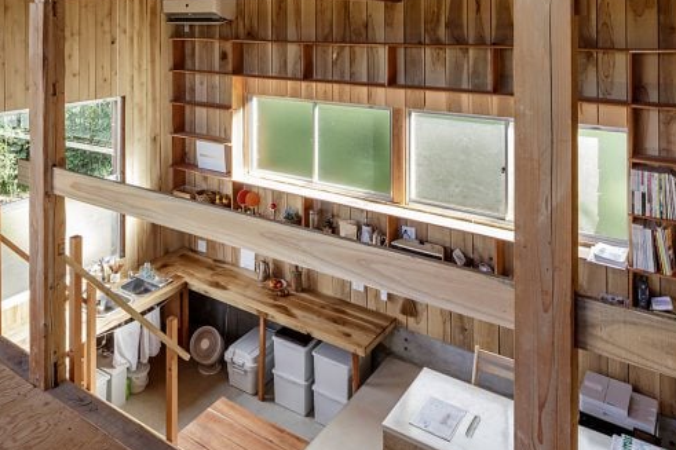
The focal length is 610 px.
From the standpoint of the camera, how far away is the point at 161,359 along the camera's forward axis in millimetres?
7508

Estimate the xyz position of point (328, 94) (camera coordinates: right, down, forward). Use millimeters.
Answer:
(-126, -1403, 6552)

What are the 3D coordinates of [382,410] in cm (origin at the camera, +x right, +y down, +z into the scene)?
(38, 173, 579)

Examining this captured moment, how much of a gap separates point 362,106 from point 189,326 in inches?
145

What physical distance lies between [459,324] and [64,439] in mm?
4631

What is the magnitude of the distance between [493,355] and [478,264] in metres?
1.27

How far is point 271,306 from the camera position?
6.67 meters

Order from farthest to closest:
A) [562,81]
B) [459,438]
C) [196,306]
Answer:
[196,306]
[459,438]
[562,81]

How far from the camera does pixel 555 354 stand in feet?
4.60

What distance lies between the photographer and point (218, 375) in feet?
24.5

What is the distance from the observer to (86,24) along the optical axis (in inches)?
235

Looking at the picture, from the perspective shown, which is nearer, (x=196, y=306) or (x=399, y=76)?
(x=399, y=76)

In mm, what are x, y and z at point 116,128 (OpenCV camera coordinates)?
(-2563, -1115, 6707)

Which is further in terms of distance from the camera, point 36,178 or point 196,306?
point 196,306

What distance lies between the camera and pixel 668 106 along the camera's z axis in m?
4.89

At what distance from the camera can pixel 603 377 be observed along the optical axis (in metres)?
5.57

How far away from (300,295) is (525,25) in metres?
5.82

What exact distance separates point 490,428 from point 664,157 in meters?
2.63

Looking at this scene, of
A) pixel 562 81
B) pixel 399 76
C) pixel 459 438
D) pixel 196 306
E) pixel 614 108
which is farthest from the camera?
pixel 196 306

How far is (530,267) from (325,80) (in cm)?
541

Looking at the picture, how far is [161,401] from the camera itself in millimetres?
6847

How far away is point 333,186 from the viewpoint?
6815mm
